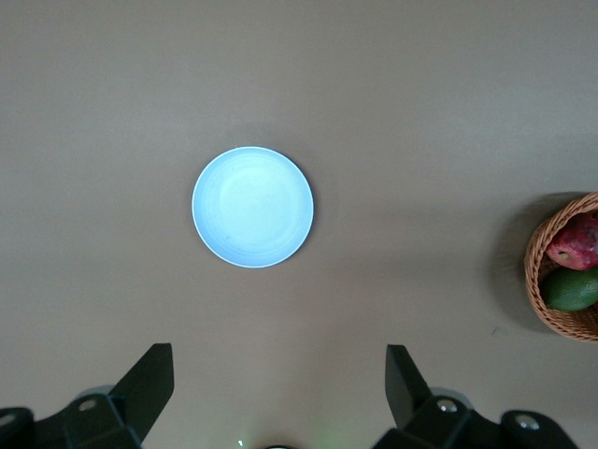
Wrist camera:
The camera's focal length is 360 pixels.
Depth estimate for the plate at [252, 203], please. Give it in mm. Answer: 608 millimetres.
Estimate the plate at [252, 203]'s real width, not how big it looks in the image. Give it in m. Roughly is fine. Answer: 0.20 metres.
